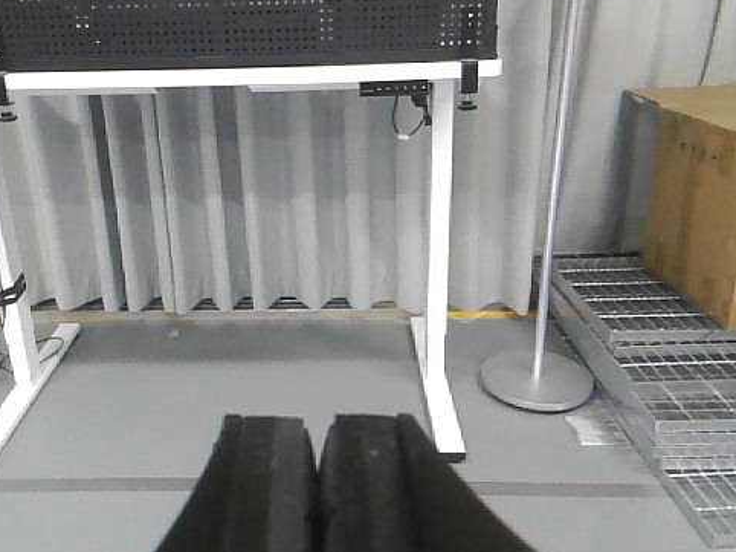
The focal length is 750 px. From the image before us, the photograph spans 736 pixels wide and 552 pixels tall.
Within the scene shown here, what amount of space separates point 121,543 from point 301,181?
3.691 feet

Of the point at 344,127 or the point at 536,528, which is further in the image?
the point at 344,127

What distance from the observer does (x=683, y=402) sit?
5.510 feet

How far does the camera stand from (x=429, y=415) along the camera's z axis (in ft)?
6.01

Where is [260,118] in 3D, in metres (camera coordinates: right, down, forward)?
(-0.303, -0.443, 2.111)

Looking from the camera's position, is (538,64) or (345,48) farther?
(538,64)

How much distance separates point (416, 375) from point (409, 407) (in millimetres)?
159

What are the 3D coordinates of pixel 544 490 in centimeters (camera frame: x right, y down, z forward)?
(35.7, 43.6, 158.1)

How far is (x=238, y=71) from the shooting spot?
4.529 ft

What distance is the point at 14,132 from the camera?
2141mm

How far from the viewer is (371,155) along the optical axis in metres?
2.18

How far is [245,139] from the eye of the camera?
83.17 inches

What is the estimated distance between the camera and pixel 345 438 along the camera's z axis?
4.34 inches

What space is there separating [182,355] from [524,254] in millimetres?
1037

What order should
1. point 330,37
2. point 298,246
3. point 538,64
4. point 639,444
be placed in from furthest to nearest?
point 298,246 > point 538,64 > point 639,444 > point 330,37

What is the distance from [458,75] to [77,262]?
1.42 m

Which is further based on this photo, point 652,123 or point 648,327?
point 652,123

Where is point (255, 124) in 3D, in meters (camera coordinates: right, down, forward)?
(-0.317, -0.427, 2.115)

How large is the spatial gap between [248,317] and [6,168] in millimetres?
837

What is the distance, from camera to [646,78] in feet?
7.42

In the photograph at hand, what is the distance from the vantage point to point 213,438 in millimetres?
1663

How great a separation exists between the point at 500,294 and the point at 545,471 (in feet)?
2.68

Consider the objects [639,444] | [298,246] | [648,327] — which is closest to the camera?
[639,444]
